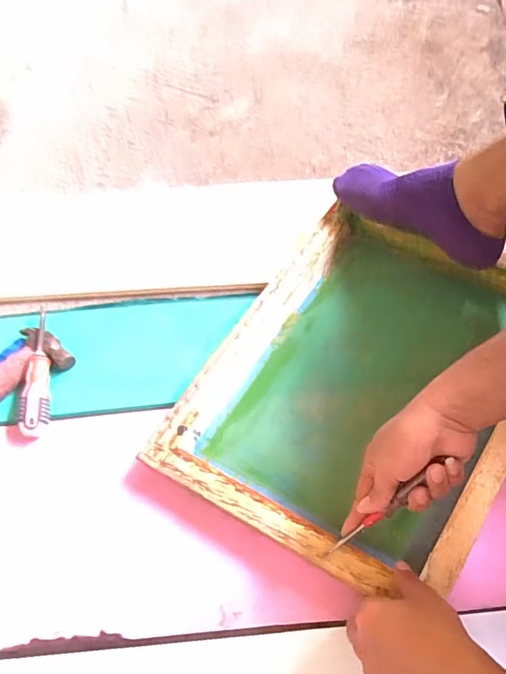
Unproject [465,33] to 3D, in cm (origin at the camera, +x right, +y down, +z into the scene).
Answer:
(40.7, -53.5, 97.1)

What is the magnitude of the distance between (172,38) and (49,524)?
86.6cm

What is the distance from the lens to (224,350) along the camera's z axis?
0.630m

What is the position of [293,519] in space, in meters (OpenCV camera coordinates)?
(0.045, 0.196, 0.494)

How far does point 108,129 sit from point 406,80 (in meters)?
0.514

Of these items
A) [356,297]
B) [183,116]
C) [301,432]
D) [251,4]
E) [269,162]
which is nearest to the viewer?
[301,432]

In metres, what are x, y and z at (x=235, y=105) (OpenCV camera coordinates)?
(-0.004, -0.376, 0.986)

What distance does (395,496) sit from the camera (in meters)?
0.424

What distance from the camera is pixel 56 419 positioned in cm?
67.0

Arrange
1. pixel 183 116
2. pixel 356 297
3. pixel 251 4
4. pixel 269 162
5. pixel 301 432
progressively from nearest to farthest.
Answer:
pixel 301 432 → pixel 356 297 → pixel 269 162 → pixel 183 116 → pixel 251 4

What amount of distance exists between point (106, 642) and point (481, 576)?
1.301ft

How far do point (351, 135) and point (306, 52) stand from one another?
231mm

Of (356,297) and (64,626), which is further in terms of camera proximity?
(356,297)

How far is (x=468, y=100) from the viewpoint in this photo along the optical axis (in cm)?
87.3

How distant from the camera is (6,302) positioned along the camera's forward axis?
0.807 metres

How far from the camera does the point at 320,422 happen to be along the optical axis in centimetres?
59.3

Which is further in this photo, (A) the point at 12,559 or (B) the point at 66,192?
(B) the point at 66,192

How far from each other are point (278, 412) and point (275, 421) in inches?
0.53

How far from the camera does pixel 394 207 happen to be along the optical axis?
67.0cm

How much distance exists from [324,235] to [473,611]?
0.508 meters

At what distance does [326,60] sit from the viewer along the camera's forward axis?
3.265 feet

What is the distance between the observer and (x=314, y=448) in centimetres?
57.2

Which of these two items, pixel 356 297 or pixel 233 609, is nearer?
pixel 233 609
